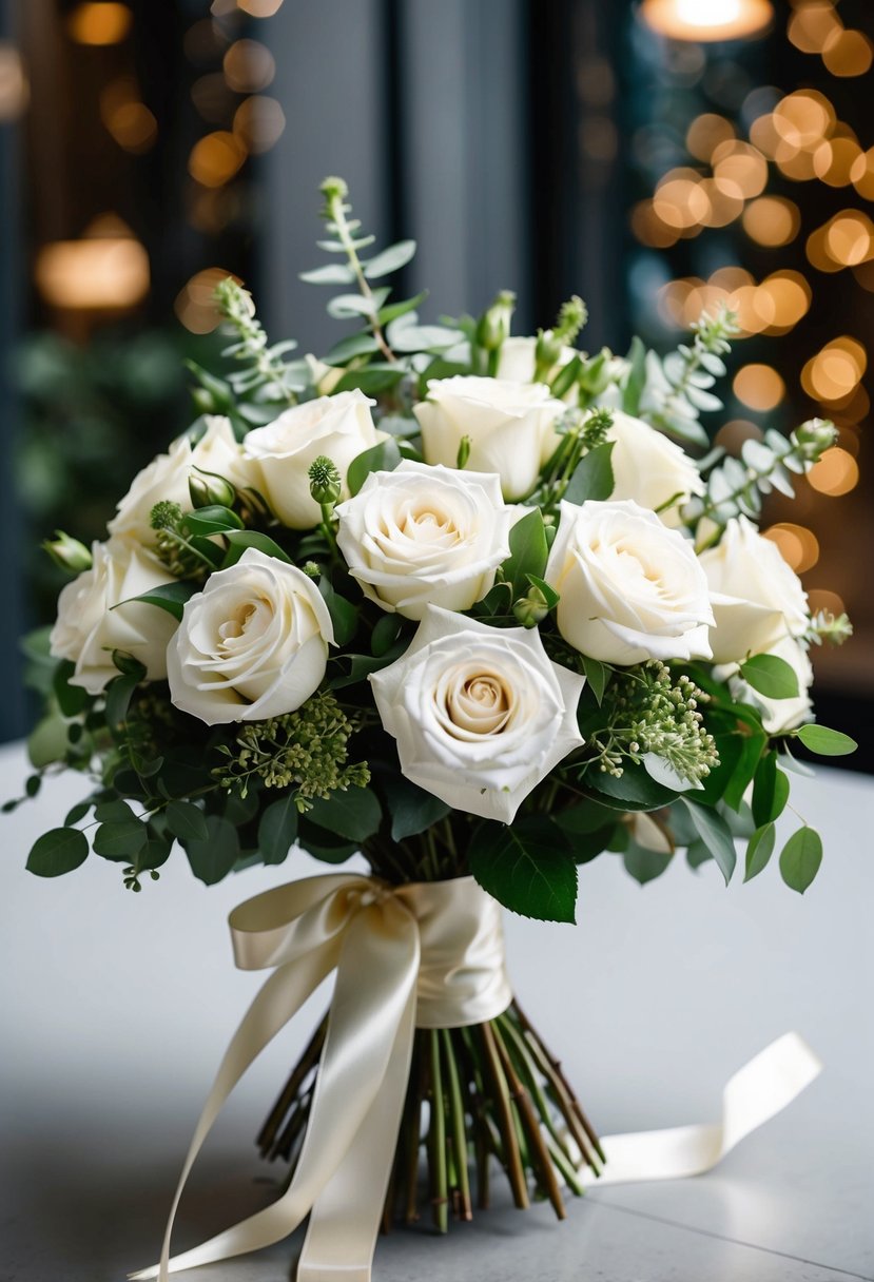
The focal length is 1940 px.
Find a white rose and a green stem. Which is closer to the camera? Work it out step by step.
White rose: pixel (479, 712), depth ≈ 70.4 cm
Green stem: pixel (438, 1141), depth ≈ 82.1 cm
Comparison: 70.4 < 82.1
Closer to the camera: white rose
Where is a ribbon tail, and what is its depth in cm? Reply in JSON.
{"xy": [721, 1135], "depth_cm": 88.0}
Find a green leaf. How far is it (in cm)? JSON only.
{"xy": [527, 868], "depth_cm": 75.6}
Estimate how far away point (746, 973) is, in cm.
107.2
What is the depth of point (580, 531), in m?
0.736
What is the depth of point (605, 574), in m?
0.723
